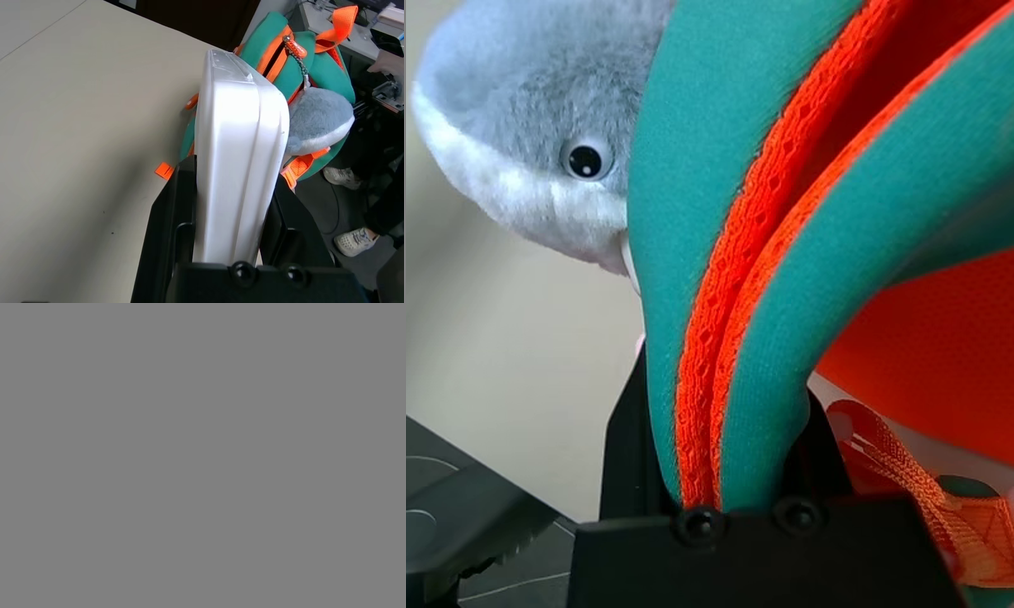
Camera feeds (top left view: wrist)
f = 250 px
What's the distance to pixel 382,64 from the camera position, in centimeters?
Estimated at 33.3cm.
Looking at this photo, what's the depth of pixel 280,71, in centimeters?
Roughly 27.0cm.
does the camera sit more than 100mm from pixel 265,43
Yes.
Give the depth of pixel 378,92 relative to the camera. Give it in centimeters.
32.0cm or so.
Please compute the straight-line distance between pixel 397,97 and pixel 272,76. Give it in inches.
Roughly 6.9in in a straight line.
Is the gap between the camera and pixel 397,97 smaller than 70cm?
Yes.
